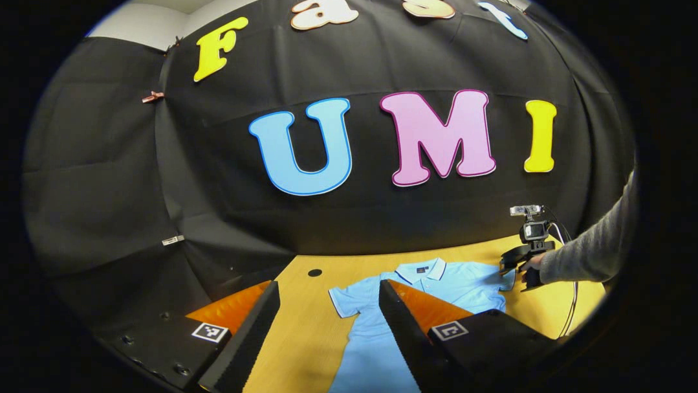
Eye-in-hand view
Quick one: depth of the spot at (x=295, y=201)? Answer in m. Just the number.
0.689

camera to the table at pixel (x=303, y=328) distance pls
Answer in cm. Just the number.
42.7

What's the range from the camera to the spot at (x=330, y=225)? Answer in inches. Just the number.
28.7

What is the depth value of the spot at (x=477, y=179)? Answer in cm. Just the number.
59.0

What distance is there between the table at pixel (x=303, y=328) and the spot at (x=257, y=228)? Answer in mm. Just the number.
479

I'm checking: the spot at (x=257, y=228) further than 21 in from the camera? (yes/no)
yes

